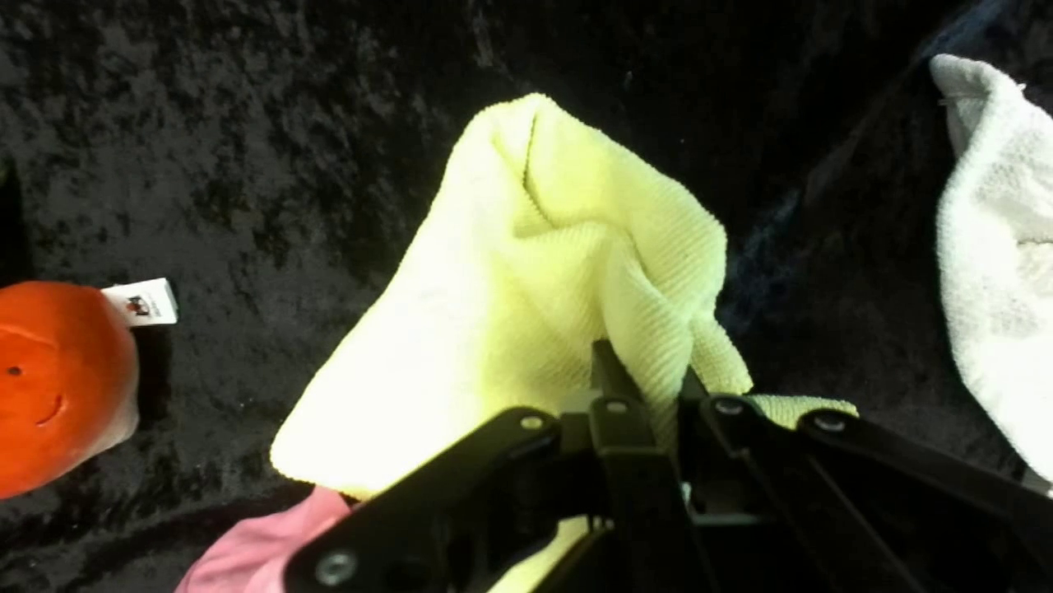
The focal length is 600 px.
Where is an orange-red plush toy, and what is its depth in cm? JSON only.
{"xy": [67, 344], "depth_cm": 22.0}
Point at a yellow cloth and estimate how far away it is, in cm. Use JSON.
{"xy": [564, 256], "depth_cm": 17.2}
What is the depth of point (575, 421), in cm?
13.0
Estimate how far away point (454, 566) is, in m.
0.097
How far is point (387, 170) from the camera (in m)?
0.259
